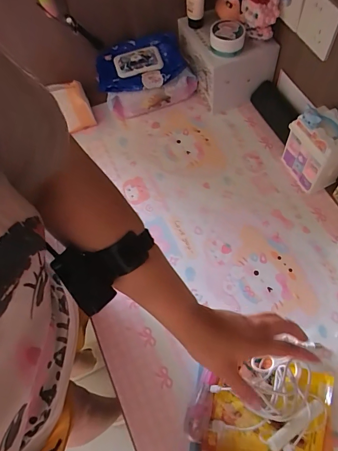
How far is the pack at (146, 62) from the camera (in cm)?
71.3
